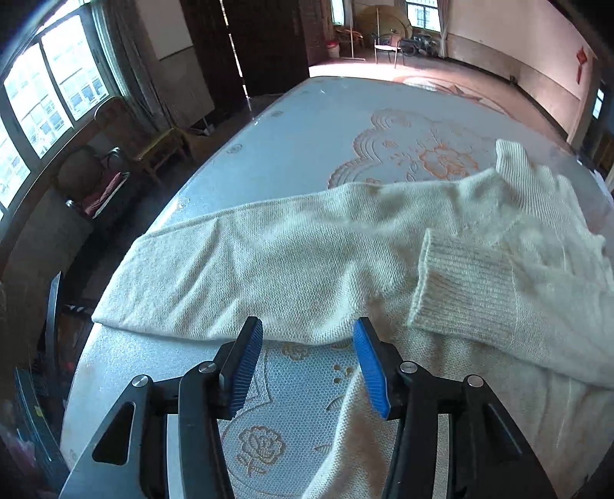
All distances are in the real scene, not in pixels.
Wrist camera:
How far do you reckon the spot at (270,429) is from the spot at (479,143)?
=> Roughly 40.1 cm.
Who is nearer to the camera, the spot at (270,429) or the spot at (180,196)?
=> The spot at (270,429).
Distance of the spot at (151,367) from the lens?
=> Roughly 14.2 cm.
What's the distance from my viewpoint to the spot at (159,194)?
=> Roughly 157.0 cm.
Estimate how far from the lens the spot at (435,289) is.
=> Roughly 14.4 cm.
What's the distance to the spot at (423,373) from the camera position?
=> Roughly 7.0 cm.
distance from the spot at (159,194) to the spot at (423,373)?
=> Roughly 201.7 cm.
